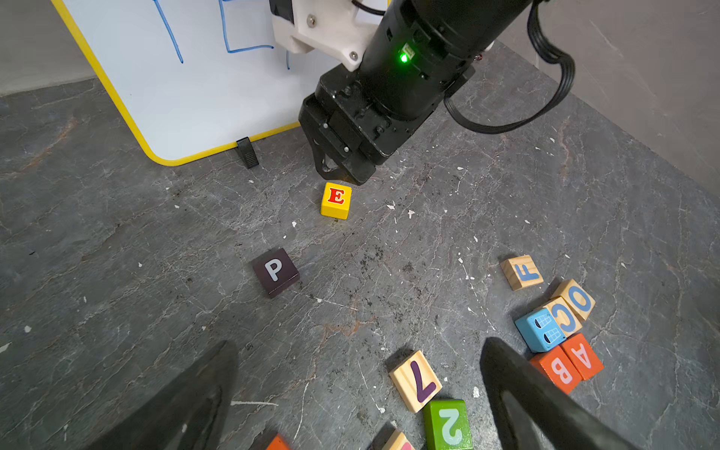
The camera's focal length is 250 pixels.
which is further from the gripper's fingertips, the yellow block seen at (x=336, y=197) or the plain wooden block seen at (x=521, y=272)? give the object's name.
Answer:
The plain wooden block.
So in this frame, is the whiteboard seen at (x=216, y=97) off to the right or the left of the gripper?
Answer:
Left.
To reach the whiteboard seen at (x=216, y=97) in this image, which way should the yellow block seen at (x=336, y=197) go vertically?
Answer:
Up.
